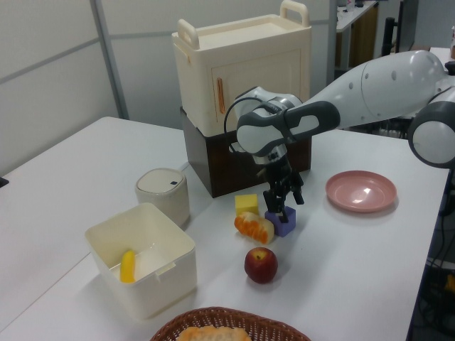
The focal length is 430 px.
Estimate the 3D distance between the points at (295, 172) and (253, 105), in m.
0.24
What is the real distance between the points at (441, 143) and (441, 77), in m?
0.14
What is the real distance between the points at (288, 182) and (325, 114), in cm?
34.9
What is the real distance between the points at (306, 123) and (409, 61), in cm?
21.0
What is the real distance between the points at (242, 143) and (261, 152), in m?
0.05
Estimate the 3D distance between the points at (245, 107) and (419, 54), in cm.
41.8
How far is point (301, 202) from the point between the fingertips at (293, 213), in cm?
4.5
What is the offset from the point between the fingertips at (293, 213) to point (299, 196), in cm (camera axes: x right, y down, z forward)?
2.0, -4.4, 1.8
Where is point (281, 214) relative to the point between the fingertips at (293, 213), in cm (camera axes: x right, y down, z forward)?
-3.6, -0.1, -5.1
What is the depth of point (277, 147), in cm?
105.1
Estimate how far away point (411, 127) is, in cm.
67.2
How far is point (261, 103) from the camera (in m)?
1.00
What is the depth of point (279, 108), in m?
0.94
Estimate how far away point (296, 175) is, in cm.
115.5
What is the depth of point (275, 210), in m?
1.07
